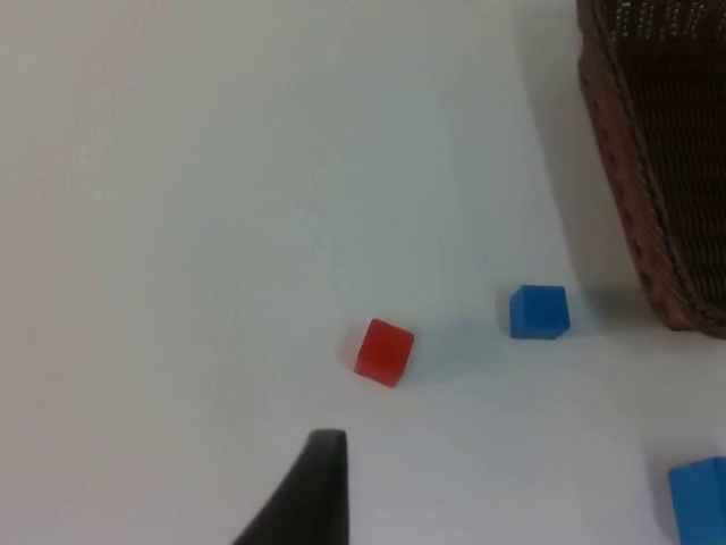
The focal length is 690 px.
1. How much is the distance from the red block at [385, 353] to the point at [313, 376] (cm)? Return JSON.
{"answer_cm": 5.1}
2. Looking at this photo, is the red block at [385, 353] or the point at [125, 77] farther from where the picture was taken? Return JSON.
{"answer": "point at [125, 77]"}
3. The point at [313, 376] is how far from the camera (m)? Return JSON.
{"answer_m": 0.440}
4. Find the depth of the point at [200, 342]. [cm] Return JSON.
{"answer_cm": 44.0}
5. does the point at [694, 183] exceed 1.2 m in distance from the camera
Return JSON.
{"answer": false}
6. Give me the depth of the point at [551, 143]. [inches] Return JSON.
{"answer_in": 21.3}
